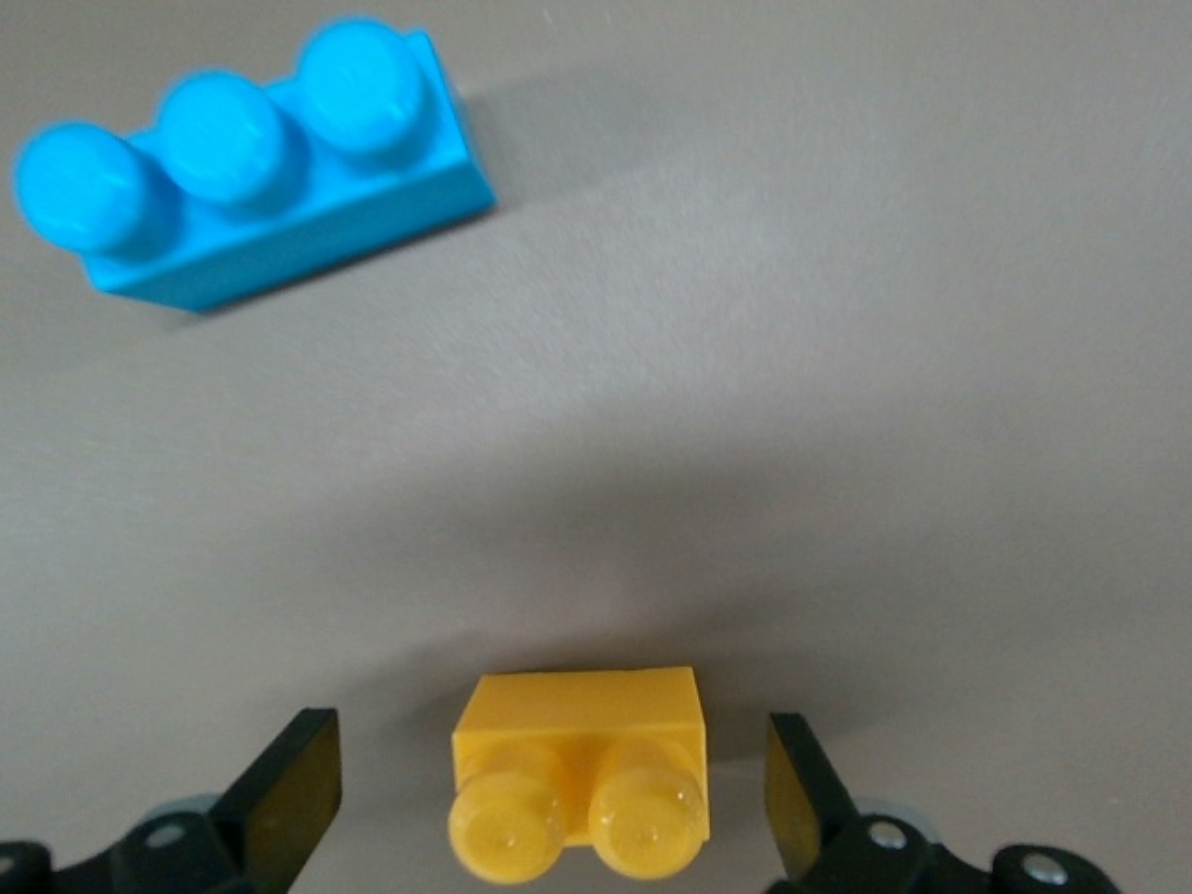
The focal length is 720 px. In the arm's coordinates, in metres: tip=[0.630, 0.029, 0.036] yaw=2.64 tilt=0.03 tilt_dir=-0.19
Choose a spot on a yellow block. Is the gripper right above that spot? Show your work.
Yellow block: at (580, 783)
Going straight down, the gripper lands at: (571, 653)
Gap right in the image ≈ 0.004 m
Gap up in the image ≈ -0.020 m
Image right, in the arm's axes = (cos(yaw), sin(yaw)) = (cos(2.64), sin(2.64)) = (-0.877, 0.481)
Image up, in the arm's axes = (-sin(yaw), cos(yaw)) = (-0.481, -0.877)
Move = gap right × image right + gap up × image up = 0.004 × (-0.877, 0.481) + (-0.020) × (-0.481, -0.877) = (0.006, 0.019) m
New position = tip + move = (0.630, 0.029) + (0.006, 0.019) = (0.636, 0.048) m
Length of the move = √(0.006² + 0.019²) = 0.01992 m
Lined up (within 0.02 m)? 0.01992 < 0.02, so yes
